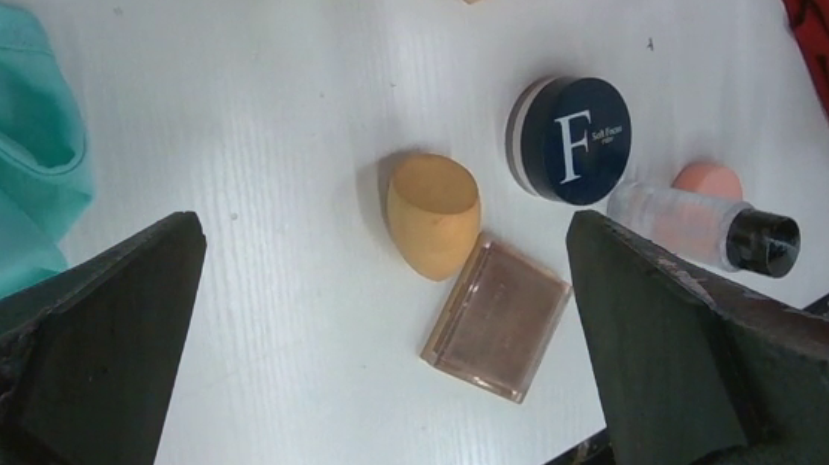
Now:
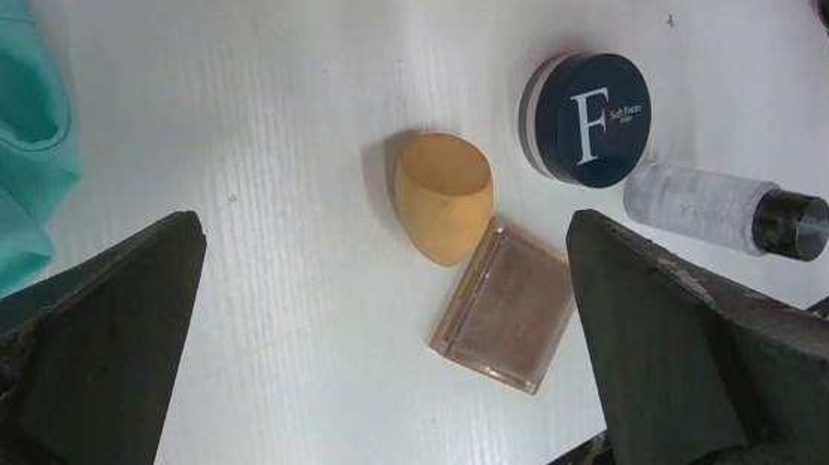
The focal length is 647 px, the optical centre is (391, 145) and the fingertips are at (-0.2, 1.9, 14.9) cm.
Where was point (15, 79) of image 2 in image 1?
[35, 108]
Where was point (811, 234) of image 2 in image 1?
[781, 251]
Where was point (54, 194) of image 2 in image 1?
[68, 214]
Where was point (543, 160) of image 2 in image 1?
[529, 179]
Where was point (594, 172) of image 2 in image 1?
[577, 190]
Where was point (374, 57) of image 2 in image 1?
[369, 82]
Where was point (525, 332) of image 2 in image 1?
[511, 343]
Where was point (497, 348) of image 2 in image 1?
[484, 358]
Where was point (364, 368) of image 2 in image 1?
[358, 378]
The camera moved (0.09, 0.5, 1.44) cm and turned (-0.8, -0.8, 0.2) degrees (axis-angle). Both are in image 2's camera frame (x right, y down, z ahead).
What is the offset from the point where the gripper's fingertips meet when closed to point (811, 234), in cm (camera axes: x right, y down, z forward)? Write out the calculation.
In image 1: (781, 251)
Lens distortion: small
Corrected for the turn = (781, 251) rotated by (0.8, 0.8, -0.2) degrees = (793, 241)
Parallax in x = 793 - 811 = -18 px
Pixels from centre = 793 - 391 = 402 px
Depth = (focal length * move right - pixels from centre * move ahead) / parallax = (647 * 0.09 - 402 * 1.44) / (-18) = (58.23 - 578.88) / (-18) = -520.65 / (-18) = 28.9 cm
Right of the camera ~ 19.0 cm
Down from the camera ~ 4.1 cm
From the fingertips = (right, down, depth) - fingertips = (19.0, 4.1, 28.9) - (-0.2, 1.9, 14.9) = (19.2, 2.2, 14.0) cm
Is that point where the fingertips would close? no
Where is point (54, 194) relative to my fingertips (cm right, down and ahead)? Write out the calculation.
In image 1: (68, 214)
Lens distortion: small
Corrected for the turn = (68, 214) rotated by (0.8, 0.8, -0.2) degrees = (80, 206)
Parallax in x = 80 - 54 = 26 px
Pixels from centre = 80 - 391 = -311 px
Depth = (focal length * move right - pixels from centre * move ahead) / parallax = (647 * 0.09 - (-311) * 1.44) / 26 = (58.23 - (-447.84)) / 26 = 506.07 / 26 = 19.5 cm
Right of the camera = (x - centre x) * depth / focal length = (54 - 391) * 19.5 / 647 = -10.2 cm
Down from the camera = (y - centre y) * depth / focal length = (194 - 145) * 19.5 / 647 = 1.5 cm
From the fingertips = (right, down, depth) - fingertips = (-10.2, 1.5, 19.5) - (-0.2, 1.9, 14.9) = (-10.0, -0.4, 4.6) cm
Is that point where the fingertips would close? no
